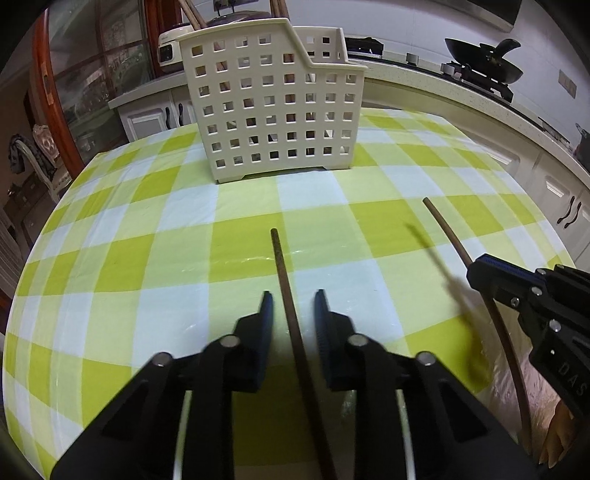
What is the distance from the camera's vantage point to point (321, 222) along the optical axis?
0.175 metres

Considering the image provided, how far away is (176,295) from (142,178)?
0.195 m

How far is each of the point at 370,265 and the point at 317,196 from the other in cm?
7.9

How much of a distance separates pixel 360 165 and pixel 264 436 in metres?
0.249

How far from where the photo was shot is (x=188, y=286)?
141mm

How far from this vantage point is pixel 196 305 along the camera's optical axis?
133 mm

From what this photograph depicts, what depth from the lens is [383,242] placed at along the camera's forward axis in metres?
0.161

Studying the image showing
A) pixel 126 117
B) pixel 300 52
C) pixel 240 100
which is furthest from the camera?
pixel 126 117

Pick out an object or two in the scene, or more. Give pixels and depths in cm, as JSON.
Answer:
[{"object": "dark chopstick", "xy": [283, 273], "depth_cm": 14.7}]

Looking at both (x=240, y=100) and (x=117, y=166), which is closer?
(x=240, y=100)

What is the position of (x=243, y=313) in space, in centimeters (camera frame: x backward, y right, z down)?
(-12.9, -3.0, 4.2)

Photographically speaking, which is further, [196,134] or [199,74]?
[196,134]

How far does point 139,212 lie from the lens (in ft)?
0.643

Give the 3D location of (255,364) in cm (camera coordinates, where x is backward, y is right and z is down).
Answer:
(-7.1, -1.3, 4.2)

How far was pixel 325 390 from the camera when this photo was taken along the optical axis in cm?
10.0

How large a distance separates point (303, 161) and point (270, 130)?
0.152 ft

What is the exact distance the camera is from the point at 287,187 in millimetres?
205

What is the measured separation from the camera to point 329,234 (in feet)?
0.549
